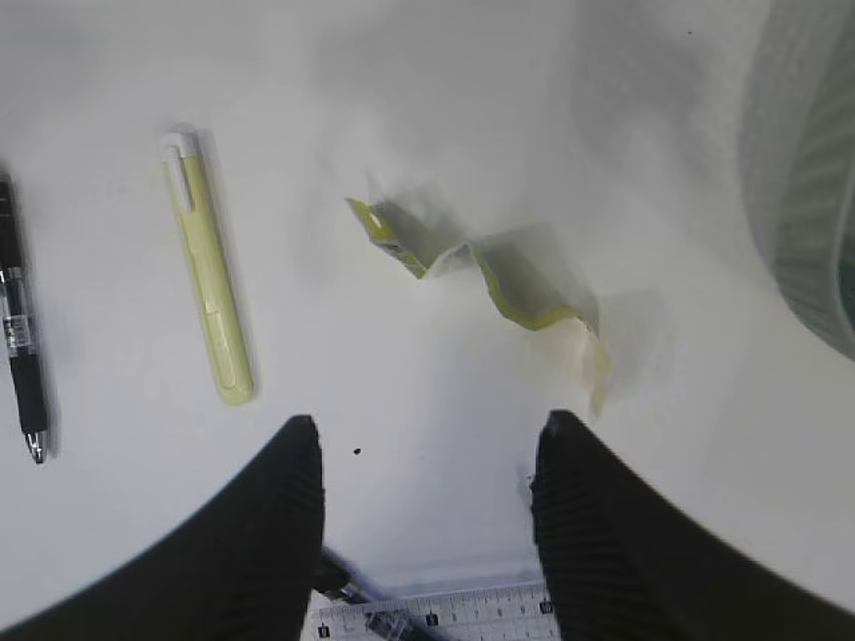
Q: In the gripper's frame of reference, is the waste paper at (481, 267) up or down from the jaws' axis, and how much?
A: down by 3.2 centimetres
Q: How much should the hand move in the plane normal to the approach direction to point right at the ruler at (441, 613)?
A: right by 0.9 centimetres / down by 17.2 centimetres
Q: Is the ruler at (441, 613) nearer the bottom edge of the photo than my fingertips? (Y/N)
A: Y
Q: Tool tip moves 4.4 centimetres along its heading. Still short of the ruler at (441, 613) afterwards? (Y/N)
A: Y
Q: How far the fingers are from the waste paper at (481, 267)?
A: 16.6 centimetres
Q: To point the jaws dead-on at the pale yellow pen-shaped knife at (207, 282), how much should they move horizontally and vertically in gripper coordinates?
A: left by 9.8 centimetres / down by 4.9 centimetres
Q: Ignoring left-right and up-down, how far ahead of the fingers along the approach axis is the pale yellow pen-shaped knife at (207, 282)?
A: 18.7 centimetres
